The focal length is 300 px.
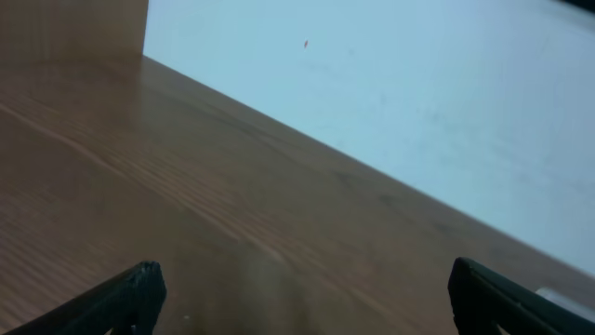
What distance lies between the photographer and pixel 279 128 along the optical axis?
0.62 m

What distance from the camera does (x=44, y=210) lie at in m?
0.28

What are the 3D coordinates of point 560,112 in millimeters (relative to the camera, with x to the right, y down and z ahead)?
(428, -92, 491)

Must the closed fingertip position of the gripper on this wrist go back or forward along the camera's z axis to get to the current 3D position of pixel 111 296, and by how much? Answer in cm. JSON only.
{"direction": "back", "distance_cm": 2.5}

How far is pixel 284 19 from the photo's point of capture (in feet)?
1.87

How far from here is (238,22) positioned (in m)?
0.60

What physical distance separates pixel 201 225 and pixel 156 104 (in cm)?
29.2

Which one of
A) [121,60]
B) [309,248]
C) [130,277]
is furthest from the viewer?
[121,60]

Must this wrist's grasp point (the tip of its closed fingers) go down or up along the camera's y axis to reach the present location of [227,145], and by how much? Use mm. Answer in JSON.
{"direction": "up", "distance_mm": 70}

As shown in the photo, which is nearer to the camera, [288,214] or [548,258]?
[288,214]

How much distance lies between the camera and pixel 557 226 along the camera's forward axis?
560 mm

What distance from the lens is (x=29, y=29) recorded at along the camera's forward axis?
462mm

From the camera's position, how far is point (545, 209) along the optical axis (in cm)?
55.6

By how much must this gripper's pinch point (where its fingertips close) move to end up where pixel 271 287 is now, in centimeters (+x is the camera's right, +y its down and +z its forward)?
(-2.8, 8.3, 20.1)

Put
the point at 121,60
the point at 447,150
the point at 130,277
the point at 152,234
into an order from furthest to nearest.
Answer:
the point at 121,60 > the point at 447,150 > the point at 152,234 > the point at 130,277

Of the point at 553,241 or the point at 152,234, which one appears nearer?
the point at 152,234

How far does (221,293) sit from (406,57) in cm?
47.9

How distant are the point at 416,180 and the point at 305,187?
266 millimetres

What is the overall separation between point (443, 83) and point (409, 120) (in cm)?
8.6

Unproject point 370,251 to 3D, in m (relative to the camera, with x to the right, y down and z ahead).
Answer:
(0.092, 0.110, 0.397)

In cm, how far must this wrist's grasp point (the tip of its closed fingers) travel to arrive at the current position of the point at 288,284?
22.9

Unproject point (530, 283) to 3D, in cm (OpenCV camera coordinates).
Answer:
(36.6, 18.3, 47.5)

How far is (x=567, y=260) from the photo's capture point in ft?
1.90

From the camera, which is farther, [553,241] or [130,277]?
[553,241]

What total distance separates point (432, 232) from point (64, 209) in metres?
0.50

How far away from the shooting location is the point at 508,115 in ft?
1.69

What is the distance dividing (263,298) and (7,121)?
36.5cm
